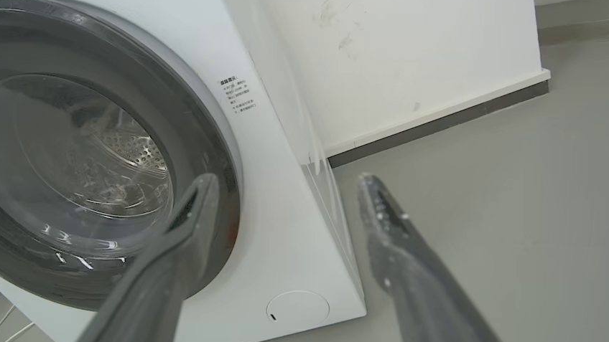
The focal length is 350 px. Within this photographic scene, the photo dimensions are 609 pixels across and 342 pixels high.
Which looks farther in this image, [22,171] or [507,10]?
[507,10]

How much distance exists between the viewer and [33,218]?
1.851ft

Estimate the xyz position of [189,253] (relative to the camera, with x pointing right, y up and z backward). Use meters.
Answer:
(-0.031, -0.022, -0.095)

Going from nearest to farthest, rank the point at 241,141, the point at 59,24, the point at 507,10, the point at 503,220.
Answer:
the point at 59,24
the point at 241,141
the point at 503,220
the point at 507,10

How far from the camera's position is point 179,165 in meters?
0.46

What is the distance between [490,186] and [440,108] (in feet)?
1.14

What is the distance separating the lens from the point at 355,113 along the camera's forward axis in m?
1.16

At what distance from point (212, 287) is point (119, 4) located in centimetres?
46.5

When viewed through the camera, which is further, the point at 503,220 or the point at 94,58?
the point at 503,220

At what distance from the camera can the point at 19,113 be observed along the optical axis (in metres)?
0.49

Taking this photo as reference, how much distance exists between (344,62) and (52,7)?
835 mm

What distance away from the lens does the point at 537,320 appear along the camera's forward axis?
0.58 metres

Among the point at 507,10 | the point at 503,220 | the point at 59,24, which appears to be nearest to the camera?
the point at 59,24

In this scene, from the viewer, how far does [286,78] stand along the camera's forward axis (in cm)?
73.8

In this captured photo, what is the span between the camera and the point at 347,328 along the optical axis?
2.311ft

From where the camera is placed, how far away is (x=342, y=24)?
101.9 centimetres

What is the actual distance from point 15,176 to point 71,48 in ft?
0.99

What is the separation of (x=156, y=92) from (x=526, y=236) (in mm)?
717

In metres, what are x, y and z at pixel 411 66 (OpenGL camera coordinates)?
(0.313, 0.311, -1.071)

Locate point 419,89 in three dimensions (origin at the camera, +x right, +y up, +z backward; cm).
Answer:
(34.7, 24.9, -110.9)

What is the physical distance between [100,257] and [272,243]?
11.34 inches

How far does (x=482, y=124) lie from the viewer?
3.617ft

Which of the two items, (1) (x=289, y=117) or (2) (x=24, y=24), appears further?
(1) (x=289, y=117)
